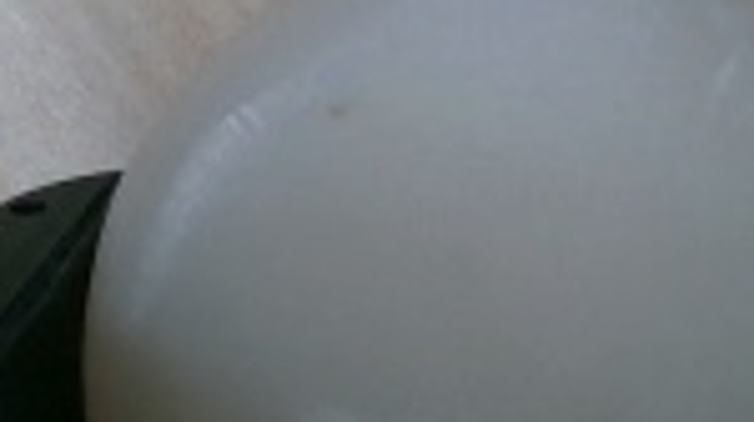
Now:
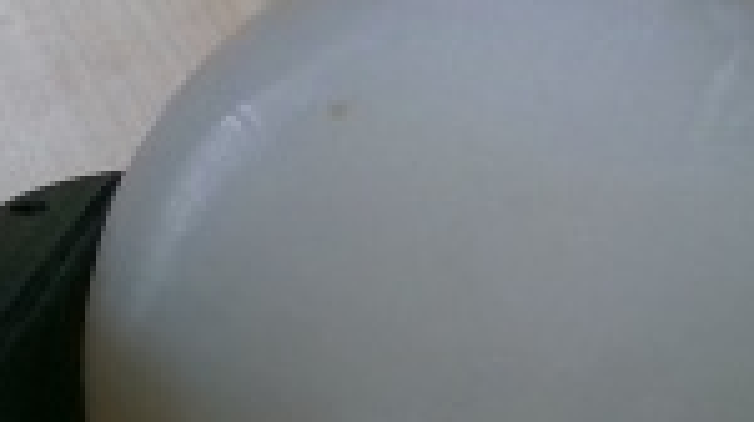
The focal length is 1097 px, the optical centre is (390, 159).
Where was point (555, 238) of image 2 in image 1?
moved
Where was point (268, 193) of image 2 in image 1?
moved
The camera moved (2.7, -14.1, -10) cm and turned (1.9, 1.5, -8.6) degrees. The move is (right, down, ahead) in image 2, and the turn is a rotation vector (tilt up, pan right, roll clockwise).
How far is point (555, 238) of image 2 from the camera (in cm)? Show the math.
In image 1: it moved, so can't triangulate
Depth by eye: about 7.1 cm
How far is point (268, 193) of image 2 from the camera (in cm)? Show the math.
In image 1: it moved, so can't triangulate
Depth by eye: about 7.2 cm
